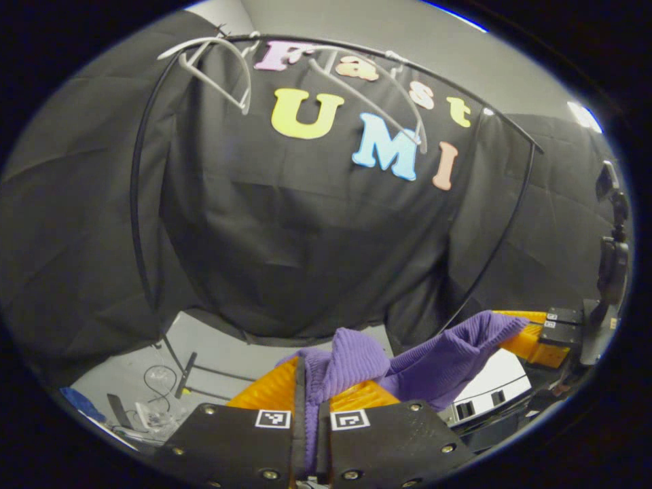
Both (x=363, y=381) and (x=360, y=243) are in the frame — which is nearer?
(x=363, y=381)

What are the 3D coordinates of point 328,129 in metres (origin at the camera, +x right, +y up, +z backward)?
(0.022, 0.572, -0.827)

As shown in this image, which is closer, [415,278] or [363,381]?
[363,381]

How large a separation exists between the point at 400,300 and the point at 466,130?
1154mm

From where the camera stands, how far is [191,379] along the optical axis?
58.9 cm

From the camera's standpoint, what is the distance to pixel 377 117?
2.609 feet

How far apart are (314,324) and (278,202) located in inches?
27.71

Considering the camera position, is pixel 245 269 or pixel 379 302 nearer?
pixel 245 269

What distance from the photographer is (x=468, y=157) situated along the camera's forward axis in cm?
87.7

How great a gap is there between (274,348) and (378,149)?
1.157 metres

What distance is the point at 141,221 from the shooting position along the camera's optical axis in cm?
69.7

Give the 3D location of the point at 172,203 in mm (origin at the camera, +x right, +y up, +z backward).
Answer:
(-725, 229, -825)

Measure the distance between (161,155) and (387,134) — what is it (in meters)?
1.047

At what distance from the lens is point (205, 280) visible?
3.026ft

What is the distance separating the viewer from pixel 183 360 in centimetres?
63.9

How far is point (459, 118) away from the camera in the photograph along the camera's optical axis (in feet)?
2.610

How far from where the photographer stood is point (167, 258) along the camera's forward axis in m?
0.868

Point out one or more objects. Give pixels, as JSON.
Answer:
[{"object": "purple ribbed knit garment", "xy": [449, 360]}]
